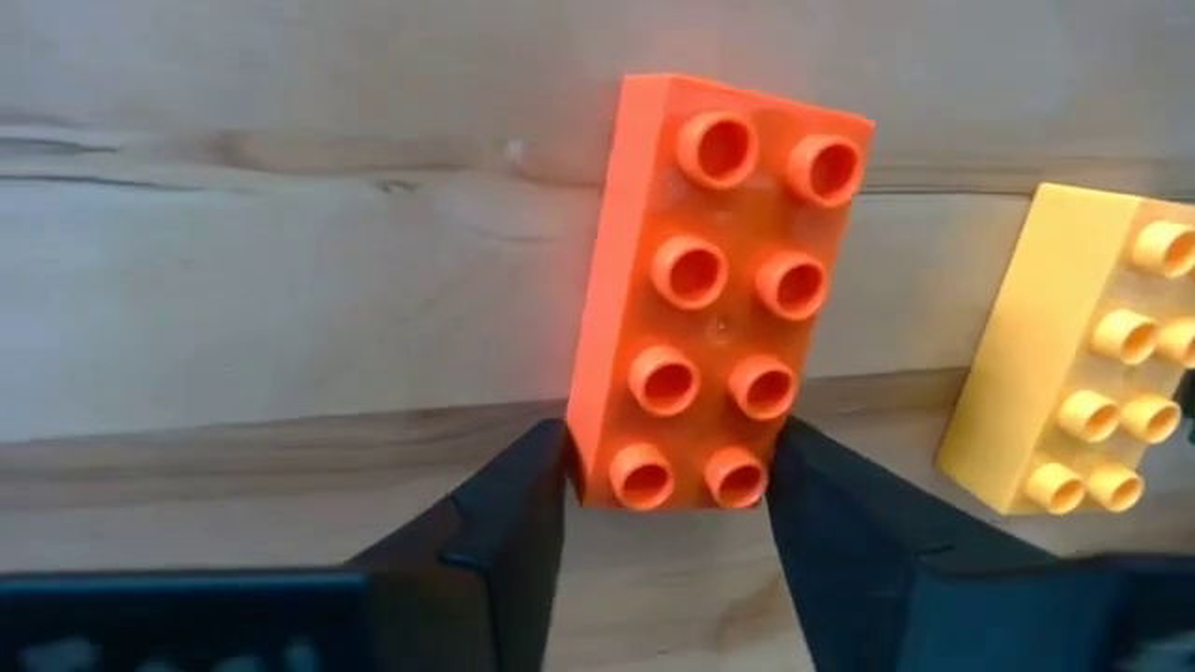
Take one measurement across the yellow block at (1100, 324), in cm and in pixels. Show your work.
Actual size ≈ 6.3 cm
Opposite edges: (1029, 514), (1148, 198)
Size in pixels = √((1148 - 1029)² + (514 - 198)²) = 338 px
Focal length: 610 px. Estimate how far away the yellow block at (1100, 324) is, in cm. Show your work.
Distance = focal length × actual size / size in pixels = 610 × 6.3 / 338 = 11.4 cm
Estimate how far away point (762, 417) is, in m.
0.091
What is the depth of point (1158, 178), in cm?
12.3
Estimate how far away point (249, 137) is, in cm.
8.1
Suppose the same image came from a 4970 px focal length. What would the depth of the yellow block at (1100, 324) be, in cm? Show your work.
Distance = focal length × actual size / size in pixels = 4970 × 6.3 / 338 = 92.6 cm
